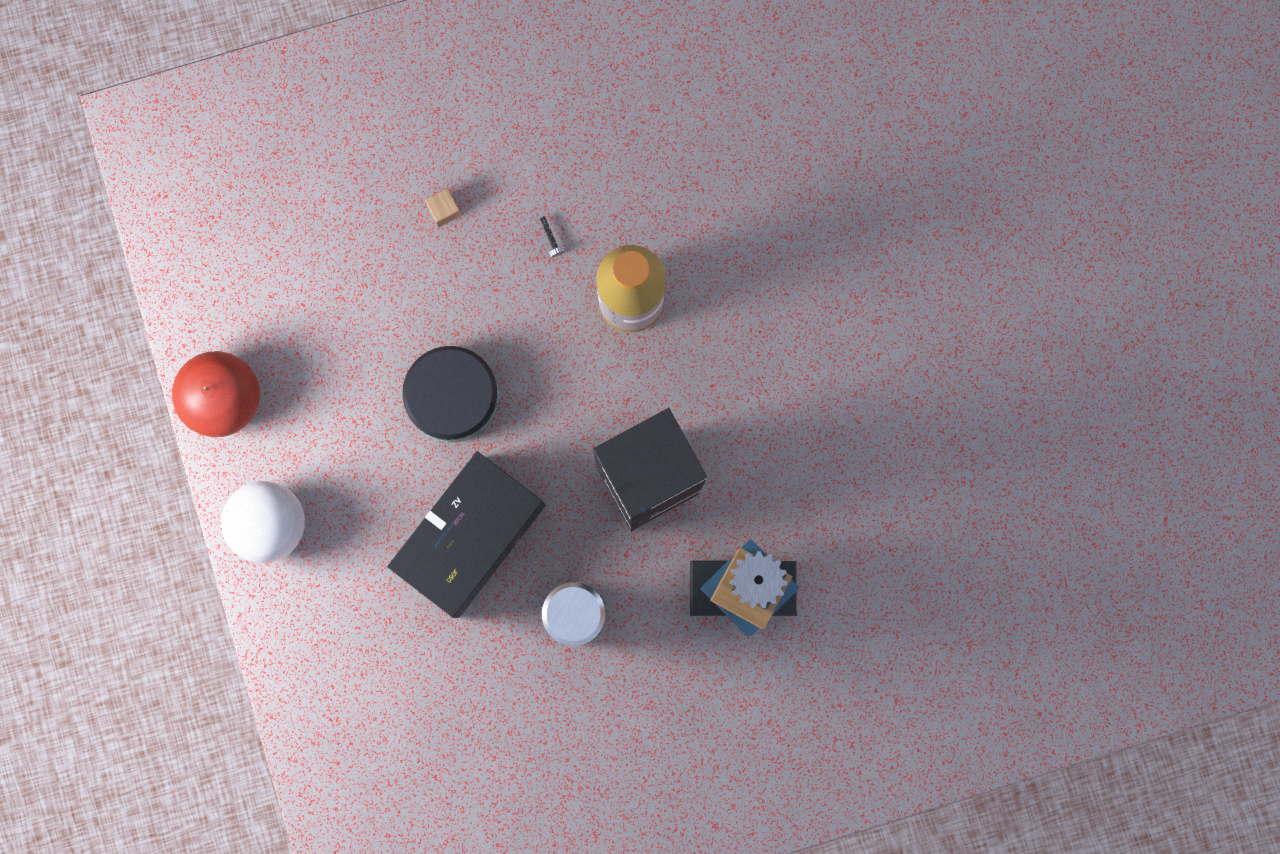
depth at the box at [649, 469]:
150cm
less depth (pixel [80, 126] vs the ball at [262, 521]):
The ball at [262, 521]
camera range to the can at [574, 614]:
156cm
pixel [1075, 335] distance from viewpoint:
172cm
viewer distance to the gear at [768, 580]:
152cm
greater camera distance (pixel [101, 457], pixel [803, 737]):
Pixel [101, 457]
